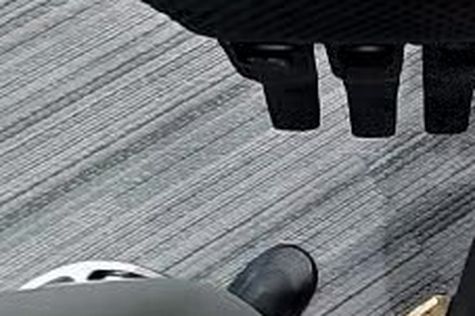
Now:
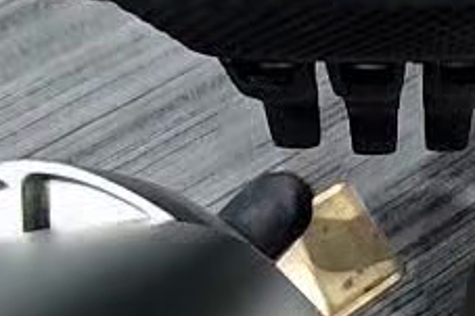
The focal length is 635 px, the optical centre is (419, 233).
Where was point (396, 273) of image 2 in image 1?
out of view
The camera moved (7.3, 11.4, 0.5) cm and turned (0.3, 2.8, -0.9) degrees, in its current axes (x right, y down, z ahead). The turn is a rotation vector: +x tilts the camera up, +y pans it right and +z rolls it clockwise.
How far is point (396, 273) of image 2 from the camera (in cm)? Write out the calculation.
In image 1: out of view, so can't triangulate
Depth by eye ≈ 63.1 cm
